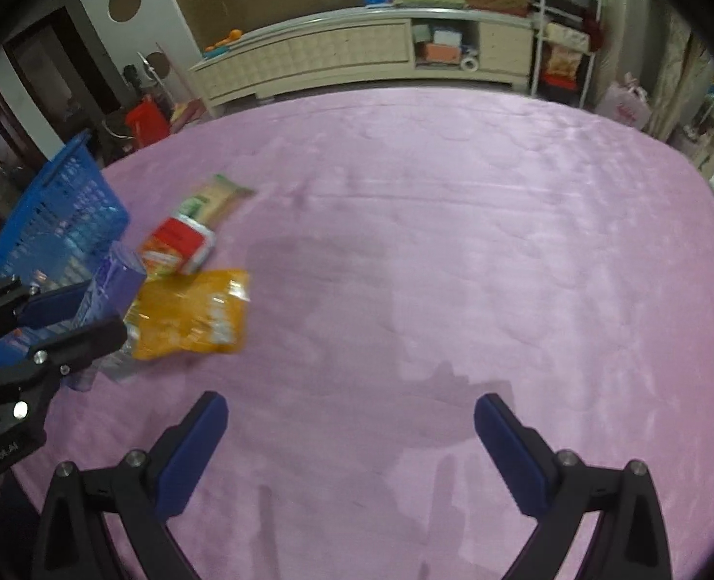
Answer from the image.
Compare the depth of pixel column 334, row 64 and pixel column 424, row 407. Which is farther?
pixel column 334, row 64
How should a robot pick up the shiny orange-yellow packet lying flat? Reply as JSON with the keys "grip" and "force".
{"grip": "pinch the packet across its middle", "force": "gentle, so it doesn't burst or crush"}
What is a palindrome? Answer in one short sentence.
A palindrome is a word or phrase that reads the same forwards and backwards.
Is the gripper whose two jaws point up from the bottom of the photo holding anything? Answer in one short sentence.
No, its jaws are open with nothing between them.
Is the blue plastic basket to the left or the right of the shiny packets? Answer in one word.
Left
